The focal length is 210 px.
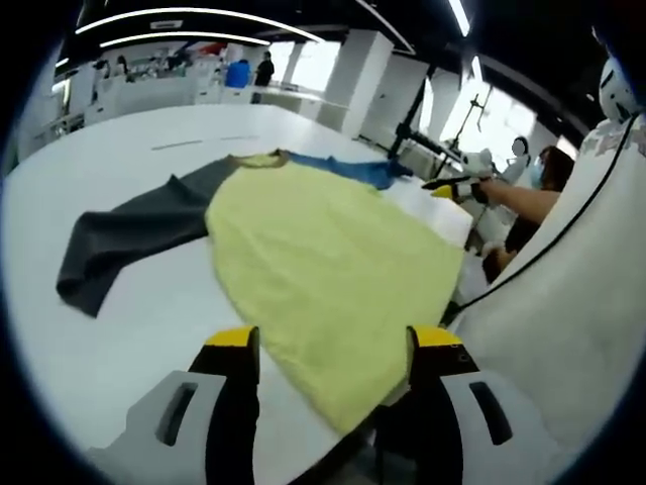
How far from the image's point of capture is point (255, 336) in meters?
0.10

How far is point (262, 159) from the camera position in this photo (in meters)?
0.40

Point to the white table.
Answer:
(132,323)

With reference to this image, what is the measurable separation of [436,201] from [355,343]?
52.3 centimetres

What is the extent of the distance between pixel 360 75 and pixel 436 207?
4.02 m

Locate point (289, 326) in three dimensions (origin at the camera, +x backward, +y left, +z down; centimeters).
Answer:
(-16.8, 3.6, 7.5)

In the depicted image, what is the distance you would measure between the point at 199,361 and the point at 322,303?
13.9cm

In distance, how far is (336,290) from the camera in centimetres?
21.5

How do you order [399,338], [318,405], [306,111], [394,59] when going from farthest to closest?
[394,59] → [306,111] → [399,338] → [318,405]

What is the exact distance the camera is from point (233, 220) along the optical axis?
0.785 feet

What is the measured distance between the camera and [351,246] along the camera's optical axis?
28.0cm

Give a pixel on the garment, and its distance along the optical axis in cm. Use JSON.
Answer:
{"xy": [312, 273], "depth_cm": 22.3}

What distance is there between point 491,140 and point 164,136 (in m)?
4.51

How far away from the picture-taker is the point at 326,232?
0.929 ft

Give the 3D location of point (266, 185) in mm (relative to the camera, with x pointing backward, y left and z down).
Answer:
(-328, 104, -85)

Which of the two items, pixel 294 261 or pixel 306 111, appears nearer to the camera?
pixel 294 261

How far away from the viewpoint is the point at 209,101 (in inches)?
65.58

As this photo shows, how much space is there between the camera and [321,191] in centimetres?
36.8

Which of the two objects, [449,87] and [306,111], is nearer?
[306,111]
